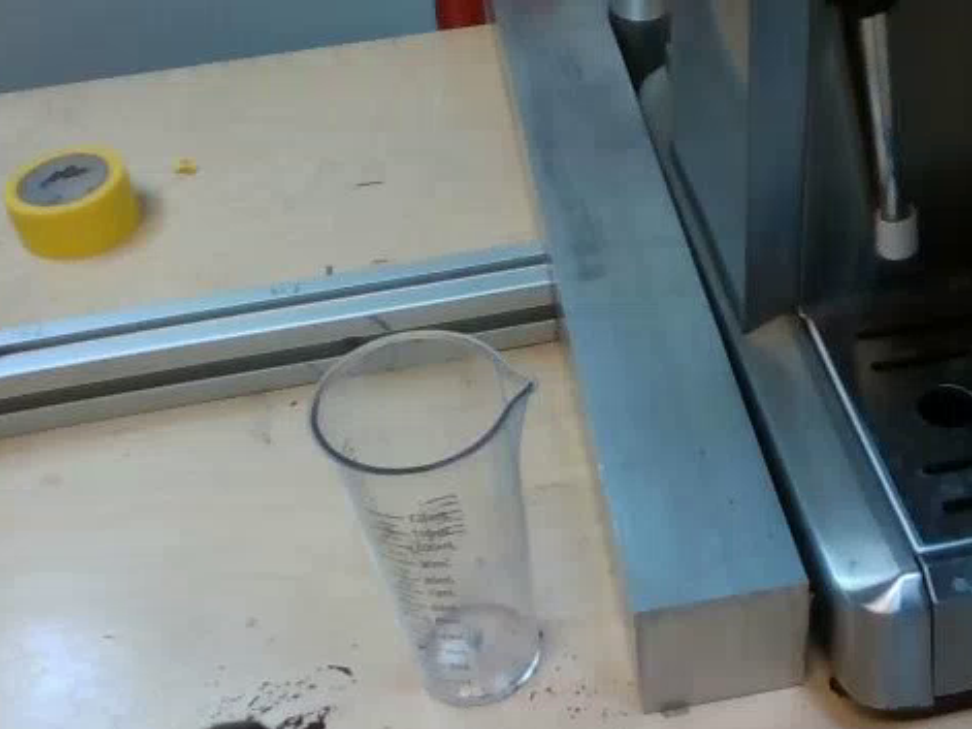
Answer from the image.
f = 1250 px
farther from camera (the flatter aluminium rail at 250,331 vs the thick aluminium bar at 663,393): The flatter aluminium rail
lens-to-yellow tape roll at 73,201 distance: 55 centimeters
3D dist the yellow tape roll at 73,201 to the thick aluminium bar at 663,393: 31 centimeters
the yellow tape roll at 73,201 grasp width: 5 centimeters
